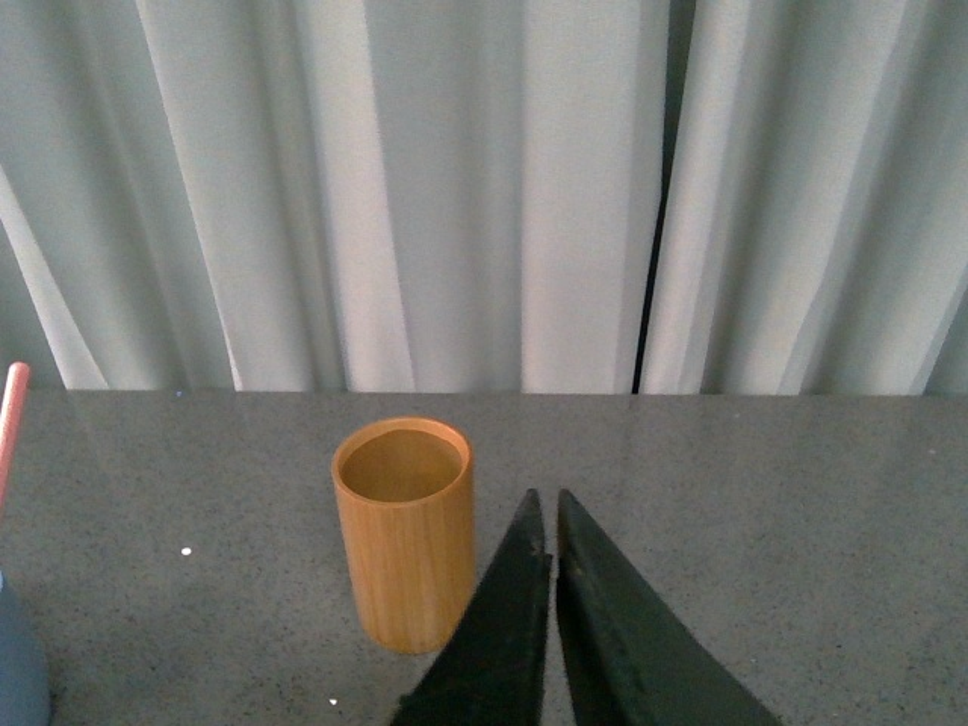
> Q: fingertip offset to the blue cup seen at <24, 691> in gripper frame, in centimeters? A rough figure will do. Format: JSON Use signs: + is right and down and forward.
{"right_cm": -26, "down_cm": 24, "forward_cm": 12}
